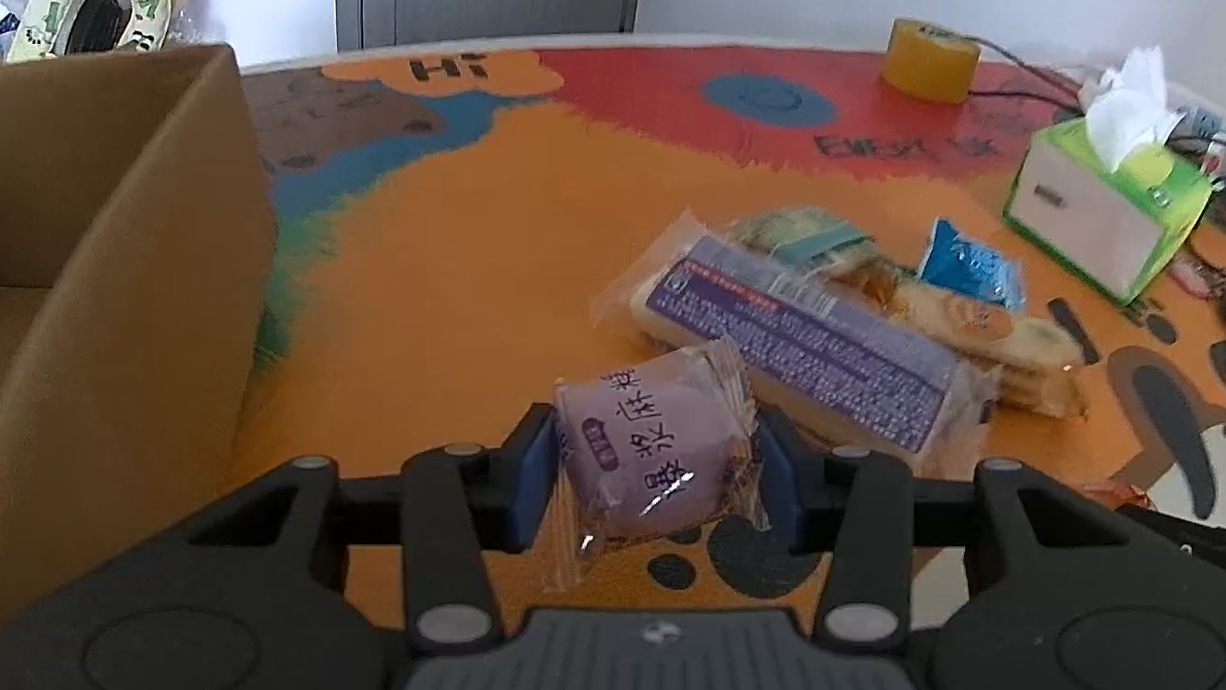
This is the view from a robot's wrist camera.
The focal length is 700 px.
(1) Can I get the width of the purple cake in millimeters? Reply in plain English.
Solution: The span of the purple cake from edge to edge is 39 mm.
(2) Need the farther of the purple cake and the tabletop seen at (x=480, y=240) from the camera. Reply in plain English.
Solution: Given the purple cake and the tabletop, the farther one from the lens is the tabletop.
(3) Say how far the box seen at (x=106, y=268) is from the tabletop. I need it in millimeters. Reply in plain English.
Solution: Taking depth into account, the box and the tabletop are 189 mm apart.
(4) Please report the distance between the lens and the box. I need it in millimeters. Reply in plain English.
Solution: The camera's distance to the box comes out to 104 mm.
